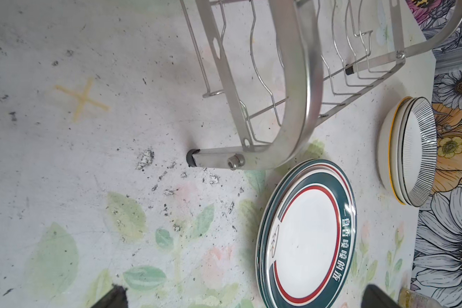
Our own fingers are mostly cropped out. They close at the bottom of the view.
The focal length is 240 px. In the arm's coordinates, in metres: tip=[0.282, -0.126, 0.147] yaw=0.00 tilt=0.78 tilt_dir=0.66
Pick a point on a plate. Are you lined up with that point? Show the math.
Plate: at (307, 228)
Going straight down, the gripper lands at: (143, 227)
Error right in the image ≈ 0.206 m
Error up in the image ≈ -0.033 m
Image right, in the arm's axes = (cos(yaw), sin(yaw)) = (cos(0.00), sin(0.00)) = (1.000, 0.000)
Image up, in the arm's axes = (-sin(yaw), cos(yaw)) = (0.000, 1.000)
Move = error right × image right + error up × image up = 0.206 × (1.000, 0.000) + (-0.033) × (0.000, 1.000) = (0.206, -0.033) m
Target = tip + move = (0.282, -0.126) + (0.206, -0.033) = (0.488, -0.159) m
Length of the move = √(0.206² + (-0.033)²) = 0.209 m
Lined up (within 0.02 m)? 0.209 ≥ 0.02, so no
